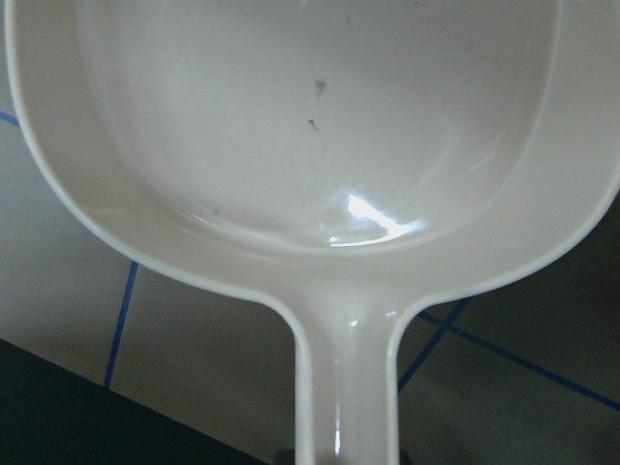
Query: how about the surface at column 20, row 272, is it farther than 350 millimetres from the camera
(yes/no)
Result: yes
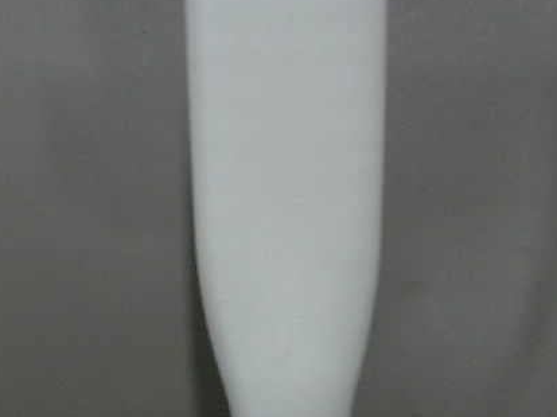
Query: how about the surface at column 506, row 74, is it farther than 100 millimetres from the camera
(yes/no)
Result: yes
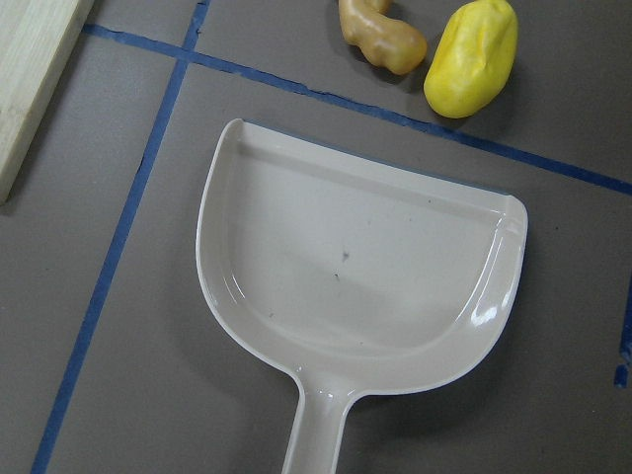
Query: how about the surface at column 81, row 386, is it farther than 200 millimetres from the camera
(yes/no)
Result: yes
